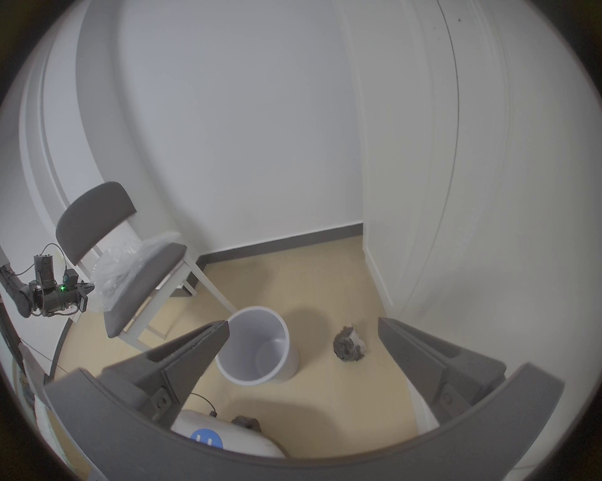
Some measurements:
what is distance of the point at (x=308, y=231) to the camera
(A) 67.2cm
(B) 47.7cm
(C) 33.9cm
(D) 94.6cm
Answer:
D
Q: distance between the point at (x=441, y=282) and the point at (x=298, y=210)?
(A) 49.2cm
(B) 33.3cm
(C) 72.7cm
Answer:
C
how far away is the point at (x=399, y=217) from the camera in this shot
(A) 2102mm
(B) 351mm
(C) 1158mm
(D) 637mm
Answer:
B
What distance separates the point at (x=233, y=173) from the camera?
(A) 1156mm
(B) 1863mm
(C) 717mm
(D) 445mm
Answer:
C
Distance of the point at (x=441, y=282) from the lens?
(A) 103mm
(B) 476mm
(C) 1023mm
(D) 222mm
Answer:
D
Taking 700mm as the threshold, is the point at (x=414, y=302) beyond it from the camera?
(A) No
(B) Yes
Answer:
A
